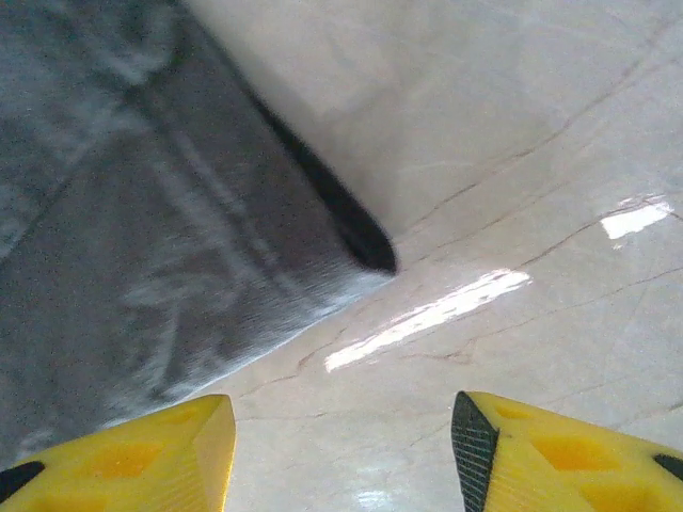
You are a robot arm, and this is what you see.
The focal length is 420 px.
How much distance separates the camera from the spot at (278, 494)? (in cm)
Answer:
Looks like 19.1 cm.
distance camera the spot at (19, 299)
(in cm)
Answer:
Roughly 15.3 cm from the viewpoint.
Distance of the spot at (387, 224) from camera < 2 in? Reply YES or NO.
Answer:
NO.
